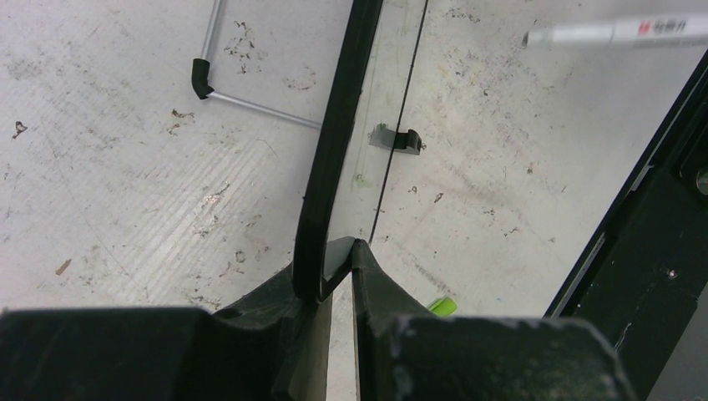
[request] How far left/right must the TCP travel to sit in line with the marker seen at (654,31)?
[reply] Should be 0.113 meters right.
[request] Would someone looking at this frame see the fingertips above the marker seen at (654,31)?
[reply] No.
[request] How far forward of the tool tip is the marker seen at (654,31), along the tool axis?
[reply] 0.050 meters more.
